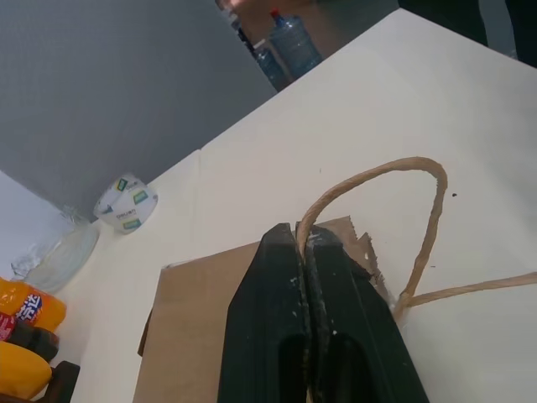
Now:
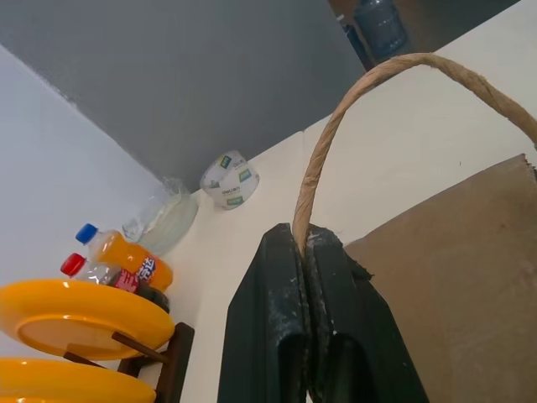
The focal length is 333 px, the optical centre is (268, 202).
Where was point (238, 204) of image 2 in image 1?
[136, 227]
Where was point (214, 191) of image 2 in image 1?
[108, 216]
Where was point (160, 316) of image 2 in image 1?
[26, 358]
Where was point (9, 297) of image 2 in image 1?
out of view
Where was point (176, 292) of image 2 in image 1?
[67, 329]
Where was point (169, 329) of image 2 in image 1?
[45, 373]
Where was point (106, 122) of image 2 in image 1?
out of view
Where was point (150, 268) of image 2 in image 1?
[35, 306]
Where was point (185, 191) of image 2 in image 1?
[80, 220]
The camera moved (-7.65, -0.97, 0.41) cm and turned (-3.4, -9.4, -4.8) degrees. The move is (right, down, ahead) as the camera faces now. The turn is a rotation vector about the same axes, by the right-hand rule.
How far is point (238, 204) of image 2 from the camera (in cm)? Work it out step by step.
Same point in image 1: (136, 227)
Lens distortion: small
With the camera's turn undone = (136, 227) rotated by (3.4, 9.4, 4.8) degrees = (195, 198)
Parallax in x = 195 - 238 = -43 px
Pixels from centre = 195 - 268 = -73 px
Depth = (focal length * move right - pixels from centre * move ahead) / parallax = (333 * (-7.65) - (-73) * 0.41) / (-43) = (-2547.45 - (-29.93)) / (-43) = -2517.52 / (-43) = 58.5 cm
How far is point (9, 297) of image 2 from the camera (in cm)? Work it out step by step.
Same point in image 1: out of view, so can't triangulate
Depth ~ 31.6 cm
